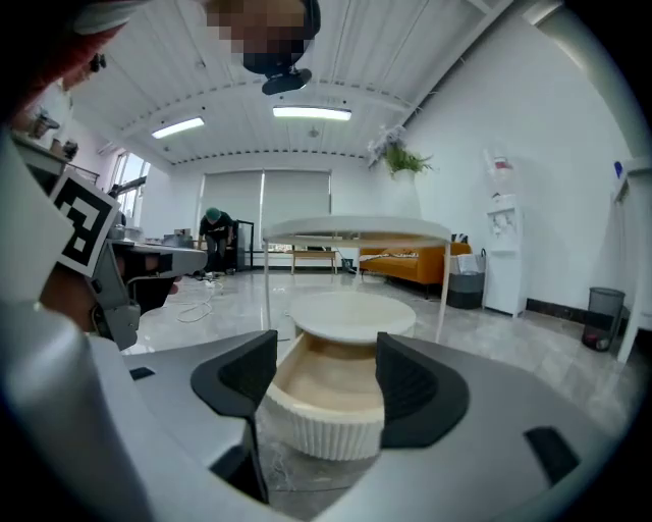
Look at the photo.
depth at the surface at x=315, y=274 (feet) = 9
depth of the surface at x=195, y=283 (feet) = 5
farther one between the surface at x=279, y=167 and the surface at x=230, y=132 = surface at x=279, y=167
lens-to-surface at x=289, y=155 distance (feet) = 11
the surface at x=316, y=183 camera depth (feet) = 12
